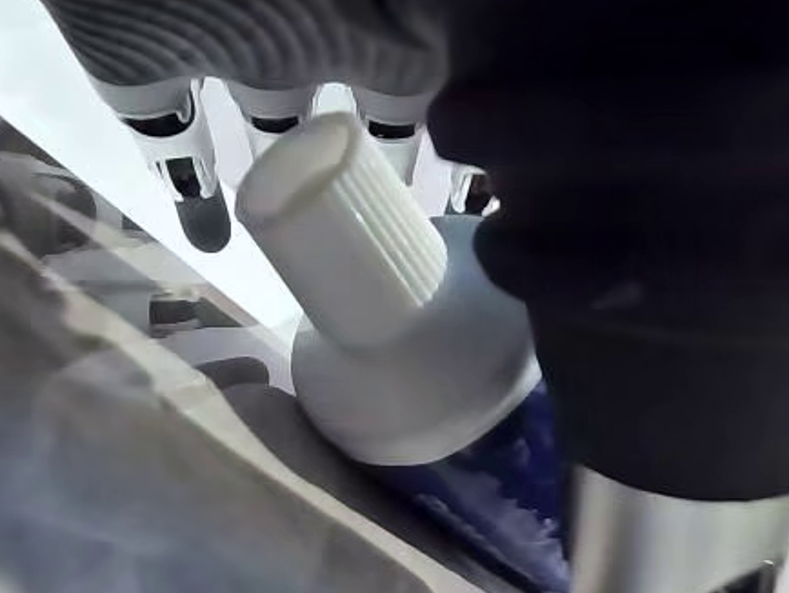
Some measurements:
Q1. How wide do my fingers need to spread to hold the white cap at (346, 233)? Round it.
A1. 3 centimeters.

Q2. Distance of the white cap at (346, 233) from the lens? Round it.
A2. 9 centimeters.

